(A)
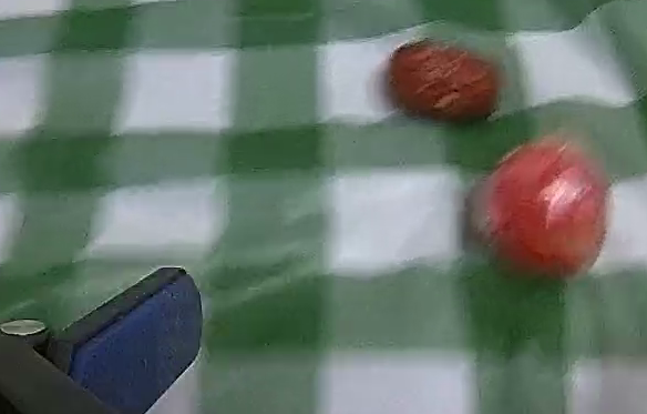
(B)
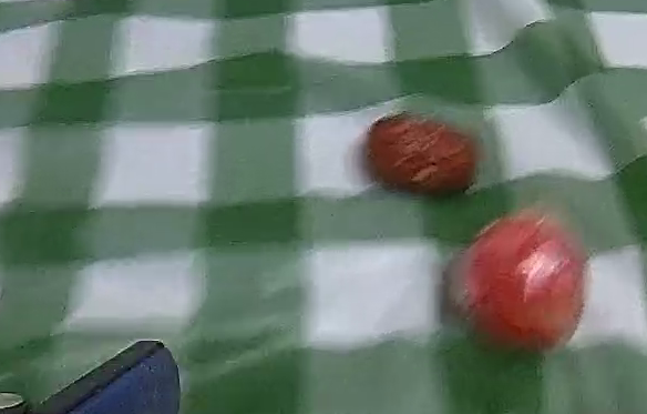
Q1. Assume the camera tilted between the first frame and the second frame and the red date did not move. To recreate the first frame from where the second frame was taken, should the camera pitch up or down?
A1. Down

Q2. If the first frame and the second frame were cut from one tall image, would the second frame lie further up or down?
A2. Up

